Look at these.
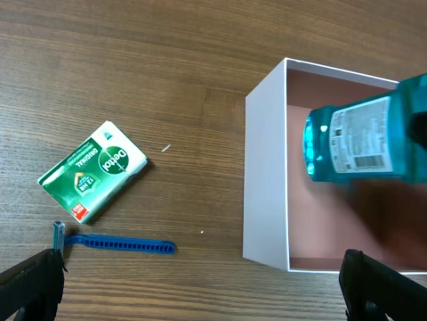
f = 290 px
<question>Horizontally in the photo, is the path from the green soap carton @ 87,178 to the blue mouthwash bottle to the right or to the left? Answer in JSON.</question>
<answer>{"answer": "right"}</answer>
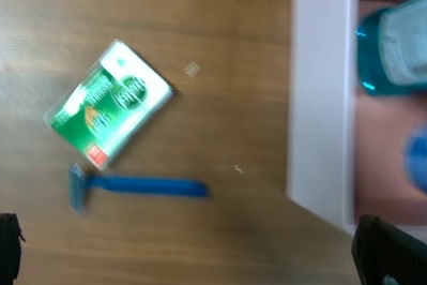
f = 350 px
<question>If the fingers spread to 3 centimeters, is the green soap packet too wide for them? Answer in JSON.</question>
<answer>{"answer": true}</answer>
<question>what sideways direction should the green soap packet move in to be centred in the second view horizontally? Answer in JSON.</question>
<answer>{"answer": "right"}</answer>
